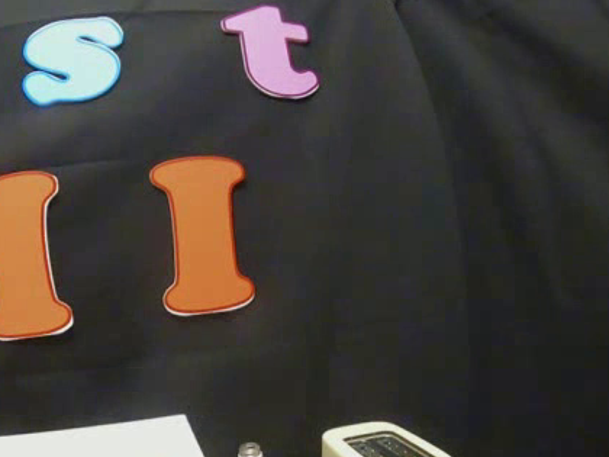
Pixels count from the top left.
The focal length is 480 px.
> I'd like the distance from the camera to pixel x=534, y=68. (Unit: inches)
About 34.7 in.
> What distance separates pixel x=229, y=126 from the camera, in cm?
The depth is 88.1 cm.
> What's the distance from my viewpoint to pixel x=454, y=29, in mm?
1064 mm from the camera.
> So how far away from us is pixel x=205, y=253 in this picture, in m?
Around 0.812 m.
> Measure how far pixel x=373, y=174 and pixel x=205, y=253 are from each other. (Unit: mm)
About 418 mm apart.
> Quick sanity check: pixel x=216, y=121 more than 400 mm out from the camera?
Yes.
